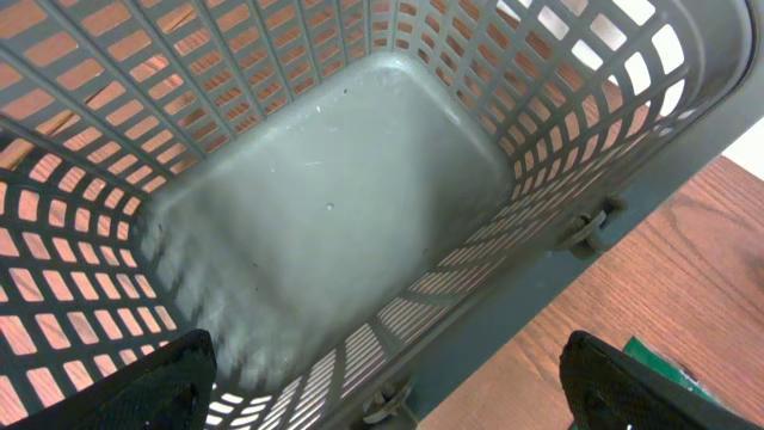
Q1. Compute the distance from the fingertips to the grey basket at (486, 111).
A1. 344 millimetres

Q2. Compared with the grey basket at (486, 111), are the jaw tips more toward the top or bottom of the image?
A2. bottom

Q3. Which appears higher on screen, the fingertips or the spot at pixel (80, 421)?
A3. the fingertips

